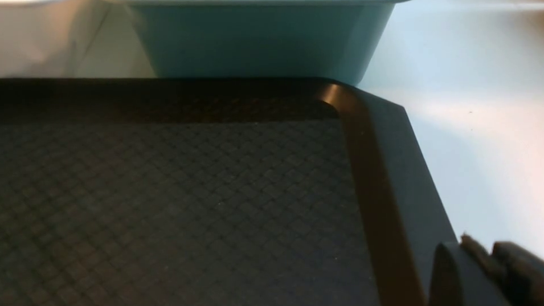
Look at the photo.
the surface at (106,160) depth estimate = 0.342m
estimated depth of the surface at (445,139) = 0.365m
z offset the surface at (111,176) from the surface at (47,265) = 0.051m
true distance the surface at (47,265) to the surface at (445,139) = 0.266m
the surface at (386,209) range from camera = 0.283m
